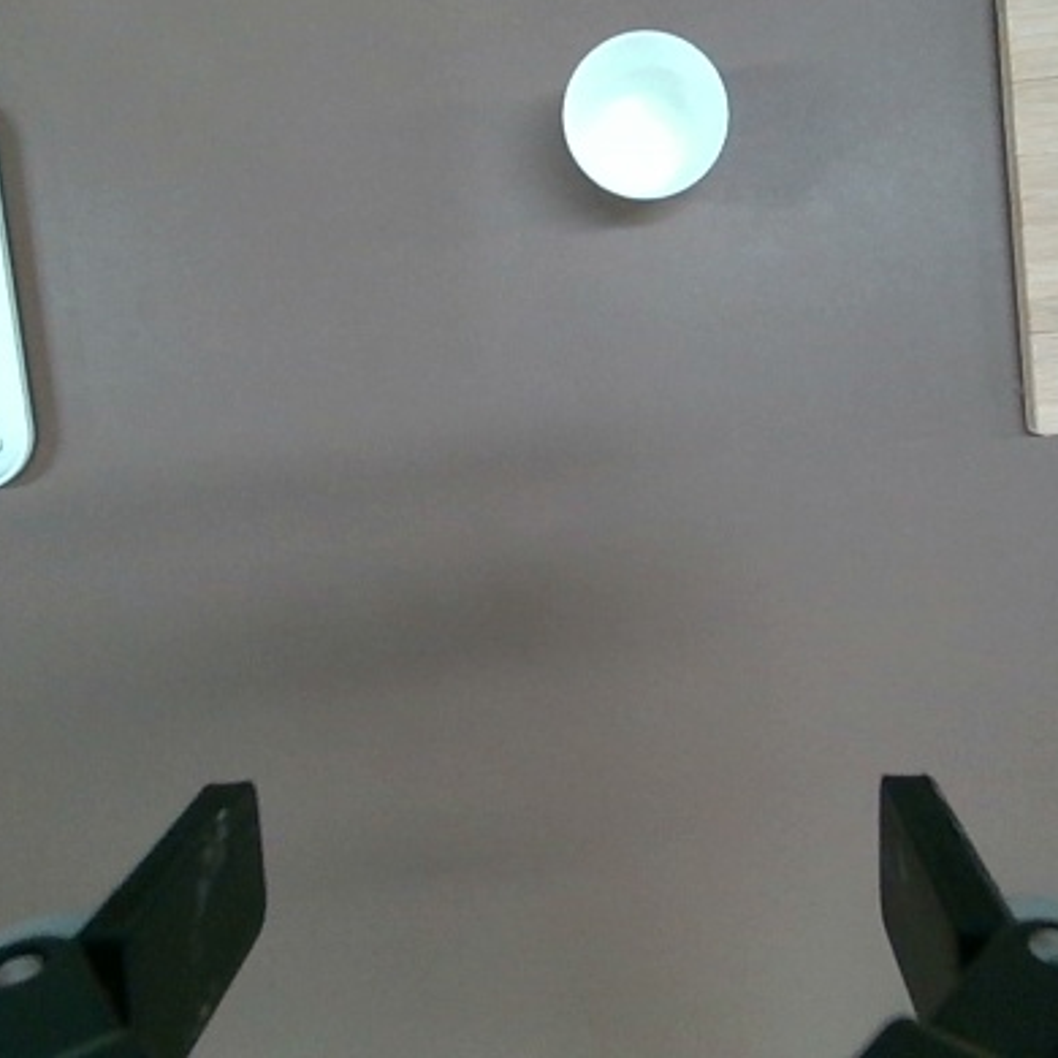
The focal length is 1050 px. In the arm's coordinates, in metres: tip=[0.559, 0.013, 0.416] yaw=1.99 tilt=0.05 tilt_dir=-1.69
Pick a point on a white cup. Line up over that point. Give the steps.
White cup: pixel (647, 101)
Spot straight below the gripper: (647, 452)
Gap right in the picture: about 0.002 m
Gap up in the picture: about 0.182 m
Picture right, in the arm's axes = (cos(yaw), sin(yaw)) = (cos(1.99), sin(1.99)) = (-0.407, 0.913)
Picture up, in the arm's axes = (-sin(yaw), cos(yaw)) = (-0.913, -0.407)
Move = gap right * picture right + gap up * picture up = 0.002 * (-0.407, 0.913) + 0.182 * (-0.913, -0.407) = (-0.167, -0.072) m
Target = tip + move = (0.559, 0.013) + (-0.167, -0.072) = (0.392, -0.059) m
Distance to move = sqrt((-0.167)^2 + (-0.072)^2) = 0.182 m
Lined up to begin with (within 0.02 m)? 0.182 >= 0.02, so no
